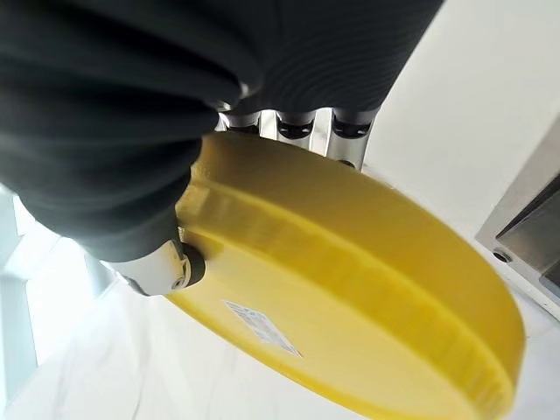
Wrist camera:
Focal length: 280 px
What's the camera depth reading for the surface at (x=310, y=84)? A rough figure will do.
I'd estimate 79 mm.
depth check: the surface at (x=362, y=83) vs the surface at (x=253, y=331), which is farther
The surface at (x=253, y=331) is more distant.
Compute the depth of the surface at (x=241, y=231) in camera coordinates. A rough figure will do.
Looks like 90 mm.
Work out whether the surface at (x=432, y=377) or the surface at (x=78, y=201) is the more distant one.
Probably the surface at (x=432, y=377).
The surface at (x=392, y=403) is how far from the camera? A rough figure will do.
The depth is 179 mm.
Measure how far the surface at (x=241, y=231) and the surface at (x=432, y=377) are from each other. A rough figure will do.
Straight line: 87 mm.
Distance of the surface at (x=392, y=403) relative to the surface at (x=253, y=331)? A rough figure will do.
I'd say 100 mm.
